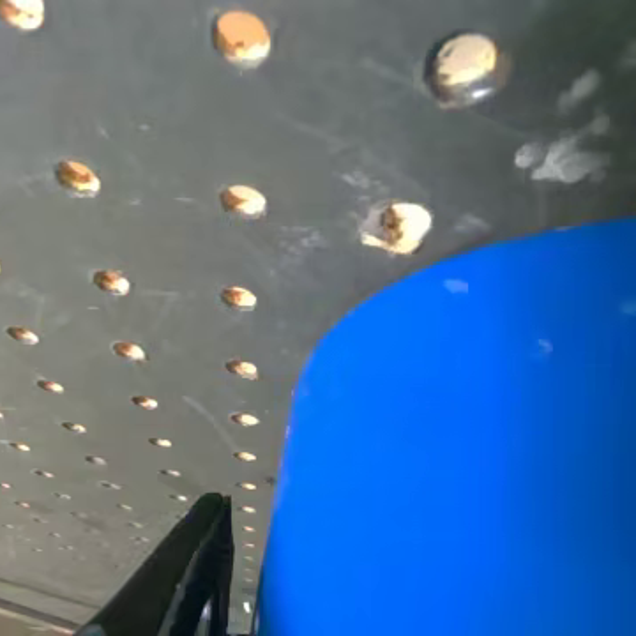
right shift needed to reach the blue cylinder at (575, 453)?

yes

